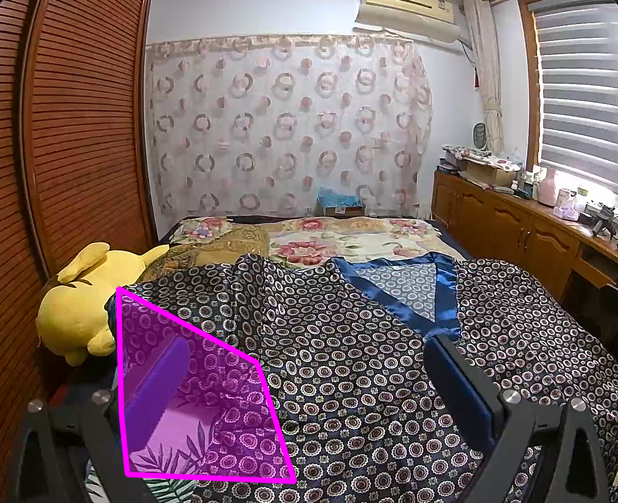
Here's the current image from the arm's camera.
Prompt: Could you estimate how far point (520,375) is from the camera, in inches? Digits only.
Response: 9.2

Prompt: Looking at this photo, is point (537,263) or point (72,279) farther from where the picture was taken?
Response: point (537,263)

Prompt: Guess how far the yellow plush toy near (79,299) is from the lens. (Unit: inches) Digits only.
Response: 17.8

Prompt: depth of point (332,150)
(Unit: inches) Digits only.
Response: 79.5

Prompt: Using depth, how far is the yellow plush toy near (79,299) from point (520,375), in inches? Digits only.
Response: 31.0

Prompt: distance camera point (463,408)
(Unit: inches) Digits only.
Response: 2.7

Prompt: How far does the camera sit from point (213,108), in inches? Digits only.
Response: 69.9

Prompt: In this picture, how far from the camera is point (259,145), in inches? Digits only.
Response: 76.3

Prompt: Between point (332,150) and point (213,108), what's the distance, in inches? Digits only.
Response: 37.8

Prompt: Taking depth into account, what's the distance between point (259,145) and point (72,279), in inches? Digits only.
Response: 66.4

